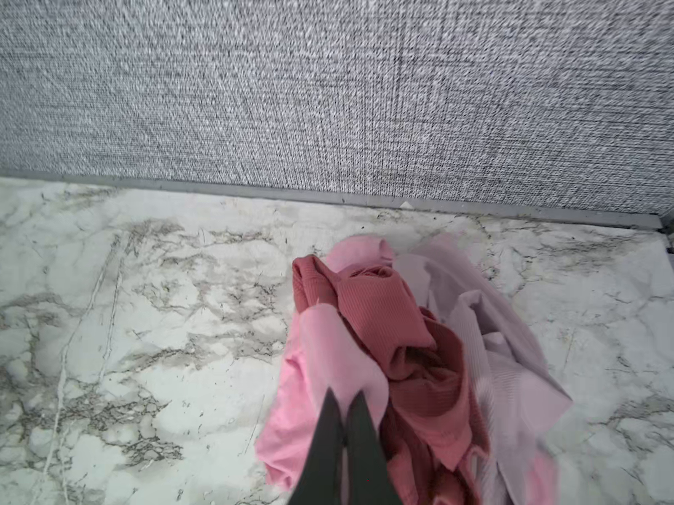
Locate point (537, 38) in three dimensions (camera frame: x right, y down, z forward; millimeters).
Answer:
(182, -182, 243)

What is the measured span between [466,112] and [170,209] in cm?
44.7

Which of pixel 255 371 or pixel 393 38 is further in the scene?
pixel 255 371

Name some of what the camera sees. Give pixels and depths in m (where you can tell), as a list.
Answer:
- back wall [392, 110]: 0.326 m
- cloth [327, 346]

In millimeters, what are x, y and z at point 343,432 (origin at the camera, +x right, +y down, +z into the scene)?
(2, 44, 76)

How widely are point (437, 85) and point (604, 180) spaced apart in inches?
10.53

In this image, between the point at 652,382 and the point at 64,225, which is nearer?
the point at 652,382

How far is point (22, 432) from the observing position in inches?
13.38

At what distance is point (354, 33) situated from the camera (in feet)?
0.86

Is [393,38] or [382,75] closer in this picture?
[393,38]

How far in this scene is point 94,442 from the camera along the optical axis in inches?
12.89

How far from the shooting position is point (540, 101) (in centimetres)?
28.9

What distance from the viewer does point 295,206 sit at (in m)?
0.44

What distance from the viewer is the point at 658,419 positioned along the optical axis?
27.7 cm

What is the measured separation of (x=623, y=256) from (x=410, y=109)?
1.073 feet

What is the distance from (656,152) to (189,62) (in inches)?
21.31

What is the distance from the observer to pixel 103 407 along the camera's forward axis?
342mm

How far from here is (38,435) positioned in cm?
33.7
